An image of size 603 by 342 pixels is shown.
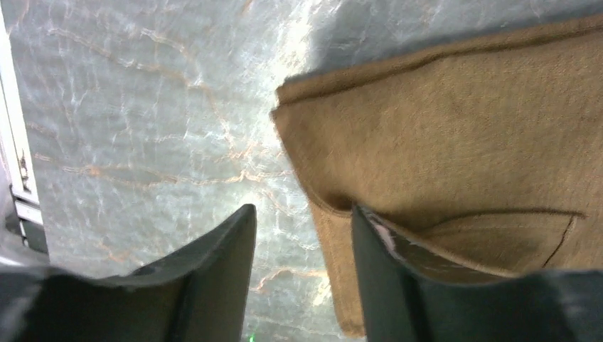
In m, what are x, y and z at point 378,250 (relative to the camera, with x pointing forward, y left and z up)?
(0.090, -0.021, -0.023)

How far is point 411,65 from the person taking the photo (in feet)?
0.514

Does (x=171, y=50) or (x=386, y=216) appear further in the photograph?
(x=386, y=216)

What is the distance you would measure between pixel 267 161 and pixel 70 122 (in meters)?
0.146

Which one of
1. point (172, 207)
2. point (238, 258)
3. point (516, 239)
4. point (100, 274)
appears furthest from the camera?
point (100, 274)

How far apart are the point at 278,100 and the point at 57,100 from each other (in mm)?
157

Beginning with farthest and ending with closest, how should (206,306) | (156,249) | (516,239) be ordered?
(156,249) → (516,239) → (206,306)

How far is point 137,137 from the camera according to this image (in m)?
0.213

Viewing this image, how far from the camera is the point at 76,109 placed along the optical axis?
0.687 ft

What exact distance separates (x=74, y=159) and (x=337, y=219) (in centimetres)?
20.5

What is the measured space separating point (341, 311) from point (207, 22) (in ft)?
0.794

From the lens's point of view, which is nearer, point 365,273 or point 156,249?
point 365,273

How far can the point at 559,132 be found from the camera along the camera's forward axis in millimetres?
160

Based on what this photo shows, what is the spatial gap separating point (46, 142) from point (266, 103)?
0.588ft

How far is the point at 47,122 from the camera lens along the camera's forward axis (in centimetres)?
22.0

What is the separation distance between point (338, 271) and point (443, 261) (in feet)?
0.570

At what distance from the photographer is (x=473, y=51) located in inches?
5.89

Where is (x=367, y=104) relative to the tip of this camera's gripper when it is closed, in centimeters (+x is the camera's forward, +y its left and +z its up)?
(1.3, -3.4, 5.4)

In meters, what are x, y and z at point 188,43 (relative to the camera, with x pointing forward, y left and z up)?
(0.173, 0.067, 0.073)

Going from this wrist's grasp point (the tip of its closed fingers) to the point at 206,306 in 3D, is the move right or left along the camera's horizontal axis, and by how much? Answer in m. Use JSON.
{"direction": "left", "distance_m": 0.022}

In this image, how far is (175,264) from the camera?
0.259 ft

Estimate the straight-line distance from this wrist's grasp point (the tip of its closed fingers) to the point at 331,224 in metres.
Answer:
0.069

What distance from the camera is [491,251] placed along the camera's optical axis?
0.198 meters

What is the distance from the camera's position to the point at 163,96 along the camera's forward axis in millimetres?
193

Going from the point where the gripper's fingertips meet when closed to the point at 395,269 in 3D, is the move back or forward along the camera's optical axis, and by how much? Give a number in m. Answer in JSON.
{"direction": "back", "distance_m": 0.075}

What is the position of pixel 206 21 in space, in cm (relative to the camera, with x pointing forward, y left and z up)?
(16.6, 5.4, 8.1)

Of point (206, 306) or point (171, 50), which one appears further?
point (171, 50)
